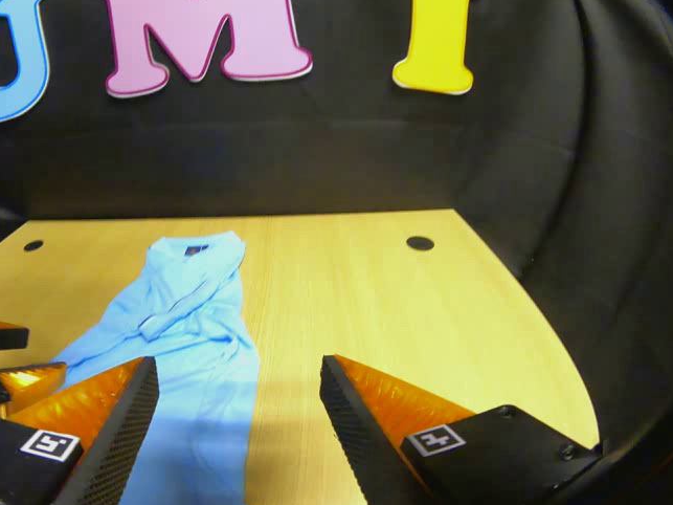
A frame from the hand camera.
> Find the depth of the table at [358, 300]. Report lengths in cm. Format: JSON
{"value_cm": 48.2}
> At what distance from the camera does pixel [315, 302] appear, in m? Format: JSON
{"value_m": 0.475}
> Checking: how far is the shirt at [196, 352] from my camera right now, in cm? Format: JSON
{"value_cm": 36.8}
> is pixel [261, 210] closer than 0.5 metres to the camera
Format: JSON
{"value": false}
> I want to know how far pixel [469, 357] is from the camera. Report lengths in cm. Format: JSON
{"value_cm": 38.4}
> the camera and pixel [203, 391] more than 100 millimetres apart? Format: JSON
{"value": true}
